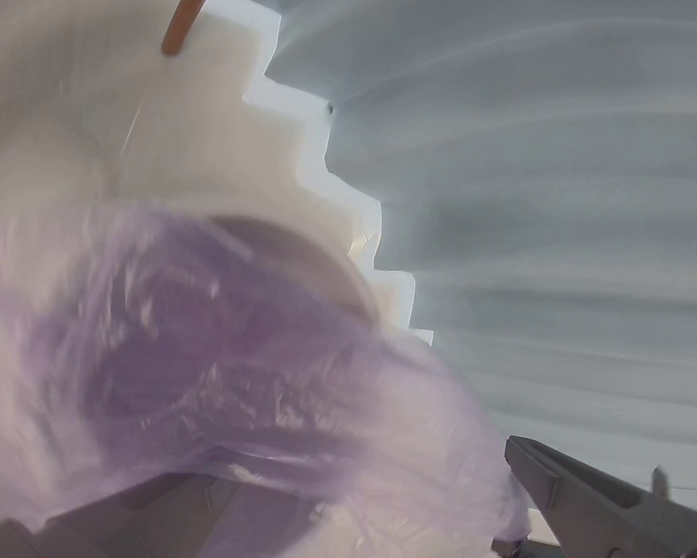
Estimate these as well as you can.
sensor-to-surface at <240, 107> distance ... 37 cm
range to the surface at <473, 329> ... 54 cm
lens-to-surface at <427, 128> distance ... 31 cm
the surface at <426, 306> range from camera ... 62 cm
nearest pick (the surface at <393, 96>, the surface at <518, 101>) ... the surface at <518, 101>
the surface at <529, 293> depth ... 47 cm
